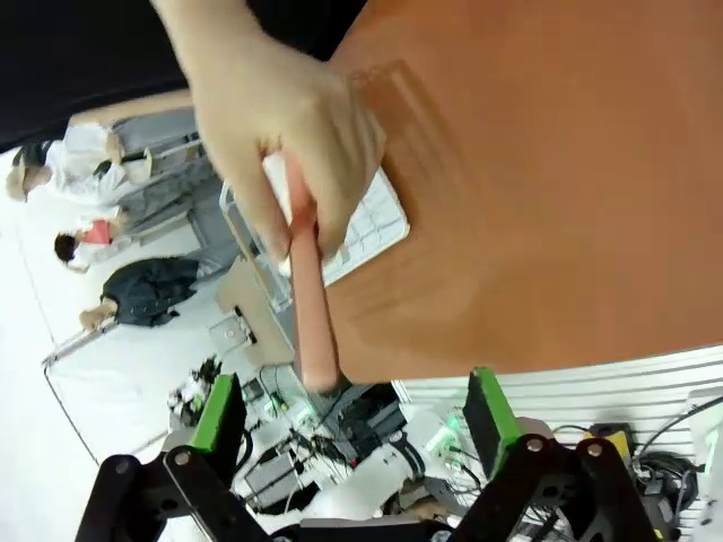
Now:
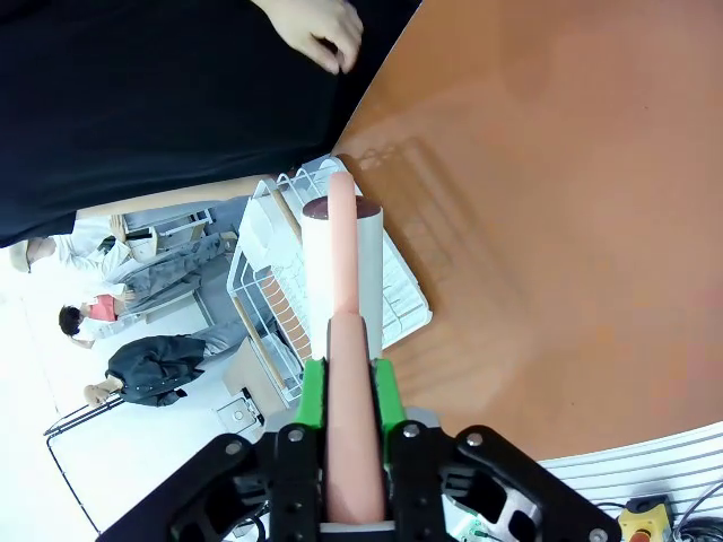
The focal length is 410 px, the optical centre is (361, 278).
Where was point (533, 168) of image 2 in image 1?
[505, 96]
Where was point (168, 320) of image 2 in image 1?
[162, 242]
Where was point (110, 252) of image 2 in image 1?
[105, 176]
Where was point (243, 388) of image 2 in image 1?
[235, 307]
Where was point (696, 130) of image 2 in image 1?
[658, 73]
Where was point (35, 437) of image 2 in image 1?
[32, 368]
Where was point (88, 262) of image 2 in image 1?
[84, 187]
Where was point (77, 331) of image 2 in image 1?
[72, 257]
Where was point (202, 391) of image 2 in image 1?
[195, 310]
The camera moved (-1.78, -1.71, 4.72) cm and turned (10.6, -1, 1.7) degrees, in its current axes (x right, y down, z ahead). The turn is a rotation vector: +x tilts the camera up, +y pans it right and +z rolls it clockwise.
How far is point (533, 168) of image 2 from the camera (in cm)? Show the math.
Same point in image 1: (505, 96)
Lens distortion: too large to triangulate
Depth by eye ≈ 41.6 cm
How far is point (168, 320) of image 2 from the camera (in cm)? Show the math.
Same point in image 1: (162, 242)
Lens distortion: too large to triangulate
Depth by eye ≈ 470.4 cm
